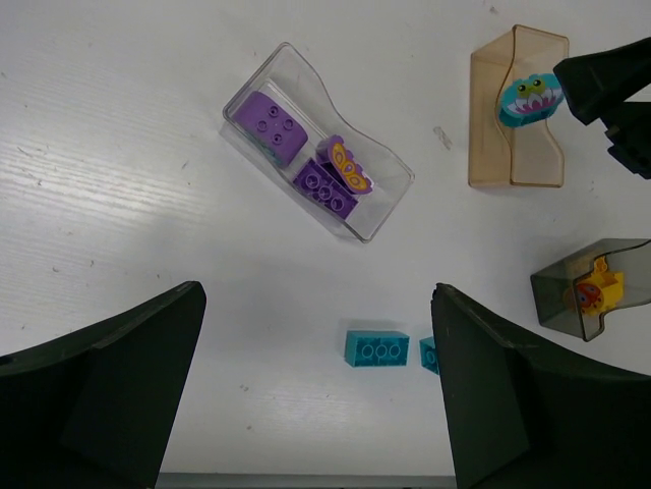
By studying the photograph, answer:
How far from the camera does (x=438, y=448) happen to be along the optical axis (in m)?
0.47

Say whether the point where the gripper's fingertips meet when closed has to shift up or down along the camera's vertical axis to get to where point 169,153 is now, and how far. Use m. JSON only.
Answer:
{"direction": "up", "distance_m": 0.098}

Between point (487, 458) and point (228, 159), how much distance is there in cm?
32.7

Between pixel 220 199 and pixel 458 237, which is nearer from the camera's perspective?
pixel 220 199

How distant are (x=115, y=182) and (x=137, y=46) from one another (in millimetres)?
114

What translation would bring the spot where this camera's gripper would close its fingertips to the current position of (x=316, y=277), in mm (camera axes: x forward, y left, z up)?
(250, 3, -13)

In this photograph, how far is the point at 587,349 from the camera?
563 millimetres

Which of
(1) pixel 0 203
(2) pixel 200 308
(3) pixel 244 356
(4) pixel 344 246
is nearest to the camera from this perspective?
(2) pixel 200 308

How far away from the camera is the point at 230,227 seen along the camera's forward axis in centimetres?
36.5

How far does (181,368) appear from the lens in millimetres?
133

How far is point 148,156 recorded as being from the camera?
0.34 m

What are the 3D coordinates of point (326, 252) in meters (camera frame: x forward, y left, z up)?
(0.402, -0.001, -0.004)

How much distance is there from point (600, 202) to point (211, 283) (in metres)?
0.53

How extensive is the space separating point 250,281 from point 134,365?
0.27 m

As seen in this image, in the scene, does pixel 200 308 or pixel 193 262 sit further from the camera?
pixel 193 262

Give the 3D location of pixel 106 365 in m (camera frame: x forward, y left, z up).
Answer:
(0.093, 0.052, -0.027)

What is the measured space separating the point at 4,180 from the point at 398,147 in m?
0.35

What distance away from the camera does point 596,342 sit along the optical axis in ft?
1.87

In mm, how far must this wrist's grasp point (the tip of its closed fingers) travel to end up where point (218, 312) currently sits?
238

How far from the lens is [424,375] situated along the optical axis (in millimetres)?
457

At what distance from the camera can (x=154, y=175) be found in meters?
0.34

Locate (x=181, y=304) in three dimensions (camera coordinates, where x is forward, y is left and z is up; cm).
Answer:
(13.4, 4.8, -1.9)

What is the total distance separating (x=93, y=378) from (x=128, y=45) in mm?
326

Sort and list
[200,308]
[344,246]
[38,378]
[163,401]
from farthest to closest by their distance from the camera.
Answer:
[344,246]
[200,308]
[163,401]
[38,378]

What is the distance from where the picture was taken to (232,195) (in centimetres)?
36.4

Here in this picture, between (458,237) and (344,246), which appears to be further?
(458,237)

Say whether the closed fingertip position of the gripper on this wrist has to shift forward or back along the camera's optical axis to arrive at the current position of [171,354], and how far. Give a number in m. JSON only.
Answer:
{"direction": "back", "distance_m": 0.023}
